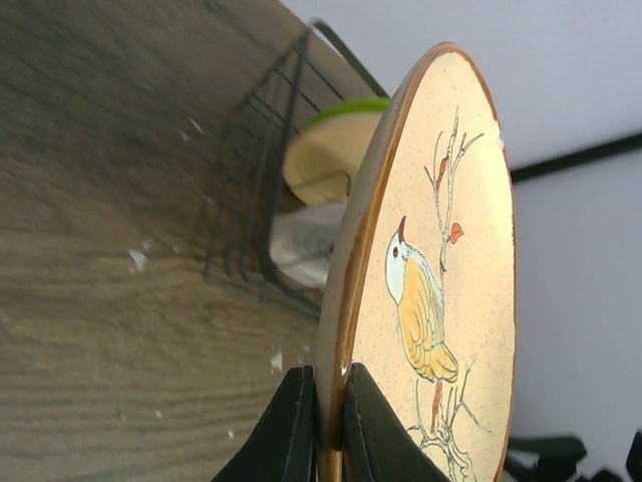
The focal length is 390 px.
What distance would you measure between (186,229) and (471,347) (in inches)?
9.82

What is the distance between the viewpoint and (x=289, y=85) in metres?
0.48

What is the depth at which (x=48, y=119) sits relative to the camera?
0.27 m

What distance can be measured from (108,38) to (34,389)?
26.7 centimetres

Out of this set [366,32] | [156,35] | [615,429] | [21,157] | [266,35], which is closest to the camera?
[21,157]

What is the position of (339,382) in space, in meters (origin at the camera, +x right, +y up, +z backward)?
(0.003, -0.026, -0.075)

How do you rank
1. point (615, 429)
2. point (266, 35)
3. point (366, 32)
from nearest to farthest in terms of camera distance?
1. point (266, 35)
2. point (366, 32)
3. point (615, 429)

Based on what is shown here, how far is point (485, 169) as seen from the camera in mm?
183

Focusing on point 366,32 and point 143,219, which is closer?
point 143,219

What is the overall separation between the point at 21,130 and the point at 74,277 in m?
0.10

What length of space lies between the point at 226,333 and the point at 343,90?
0.40 meters

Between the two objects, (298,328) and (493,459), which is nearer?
(493,459)

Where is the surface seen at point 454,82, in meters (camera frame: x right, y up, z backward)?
(0.049, 0.061, -0.147)

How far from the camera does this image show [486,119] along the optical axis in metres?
0.17

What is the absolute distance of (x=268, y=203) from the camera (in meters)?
0.42

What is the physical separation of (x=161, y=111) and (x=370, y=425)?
0.35 m

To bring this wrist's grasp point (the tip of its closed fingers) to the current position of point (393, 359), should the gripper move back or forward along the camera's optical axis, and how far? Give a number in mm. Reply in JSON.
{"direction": "forward", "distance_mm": 31}

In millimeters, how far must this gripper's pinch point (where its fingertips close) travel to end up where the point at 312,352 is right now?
336

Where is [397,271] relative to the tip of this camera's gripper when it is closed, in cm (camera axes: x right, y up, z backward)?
(2.3, 2.6, -3.0)

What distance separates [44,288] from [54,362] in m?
0.05

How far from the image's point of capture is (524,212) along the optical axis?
0.91m

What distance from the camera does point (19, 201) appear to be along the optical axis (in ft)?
0.81

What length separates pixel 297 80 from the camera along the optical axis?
0.31m

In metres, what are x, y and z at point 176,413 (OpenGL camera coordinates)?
(-0.113, -0.128, -0.296)

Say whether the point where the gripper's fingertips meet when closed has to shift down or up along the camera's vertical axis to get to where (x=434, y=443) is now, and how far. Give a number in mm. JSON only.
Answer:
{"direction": "down", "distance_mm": 45}

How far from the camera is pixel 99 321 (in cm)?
26.9

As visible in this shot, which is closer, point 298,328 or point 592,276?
point 298,328
